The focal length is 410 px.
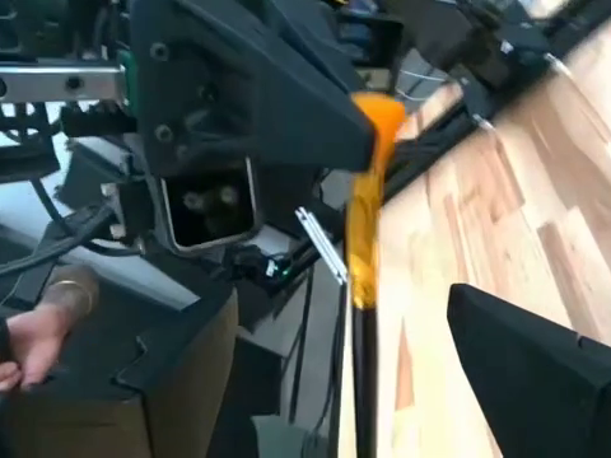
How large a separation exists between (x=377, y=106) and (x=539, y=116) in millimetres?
483

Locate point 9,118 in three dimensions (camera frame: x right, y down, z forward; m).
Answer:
(-0.093, -0.035, 0.130)

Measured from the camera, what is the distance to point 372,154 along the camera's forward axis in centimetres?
10.4

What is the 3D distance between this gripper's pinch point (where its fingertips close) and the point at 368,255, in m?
0.013

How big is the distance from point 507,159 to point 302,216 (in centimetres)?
35.8

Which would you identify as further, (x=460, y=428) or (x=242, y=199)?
(x=460, y=428)

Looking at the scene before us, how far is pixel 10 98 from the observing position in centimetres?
12.0

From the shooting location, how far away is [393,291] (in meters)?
0.578

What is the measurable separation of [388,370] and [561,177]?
29.5 centimetres

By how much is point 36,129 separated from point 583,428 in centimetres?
16.4

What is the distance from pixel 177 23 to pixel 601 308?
1.218 ft

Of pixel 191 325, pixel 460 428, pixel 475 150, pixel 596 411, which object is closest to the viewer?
pixel 596 411

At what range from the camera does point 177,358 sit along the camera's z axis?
69 millimetres

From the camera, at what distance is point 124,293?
84.10 inches

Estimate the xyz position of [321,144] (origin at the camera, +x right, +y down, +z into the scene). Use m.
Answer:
(0.004, -0.023, 0.112)

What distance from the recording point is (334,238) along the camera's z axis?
77.6cm

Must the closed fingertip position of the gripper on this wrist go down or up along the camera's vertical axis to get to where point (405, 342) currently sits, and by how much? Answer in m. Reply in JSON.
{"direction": "down", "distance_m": 0.122}

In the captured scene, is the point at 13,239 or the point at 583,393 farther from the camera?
the point at 13,239

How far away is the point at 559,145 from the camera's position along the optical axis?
44.7 centimetres

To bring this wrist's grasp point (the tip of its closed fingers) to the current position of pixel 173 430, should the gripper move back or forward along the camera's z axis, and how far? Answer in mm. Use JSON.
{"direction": "back", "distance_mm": 41}

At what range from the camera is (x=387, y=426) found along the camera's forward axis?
1.528 ft

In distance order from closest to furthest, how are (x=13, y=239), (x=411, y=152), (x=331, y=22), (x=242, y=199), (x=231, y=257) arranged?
(x=331, y=22) < (x=242, y=199) < (x=411, y=152) < (x=231, y=257) < (x=13, y=239)

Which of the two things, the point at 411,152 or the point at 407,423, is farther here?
the point at 411,152

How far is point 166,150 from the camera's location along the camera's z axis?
13.8cm

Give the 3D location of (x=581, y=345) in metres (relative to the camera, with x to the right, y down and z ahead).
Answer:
(0.047, 0.020, 0.070)

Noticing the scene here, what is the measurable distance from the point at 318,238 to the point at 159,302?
1.754m

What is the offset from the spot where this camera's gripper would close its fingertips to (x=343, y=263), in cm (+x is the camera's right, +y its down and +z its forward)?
(5.5, 4.4, 62.5)
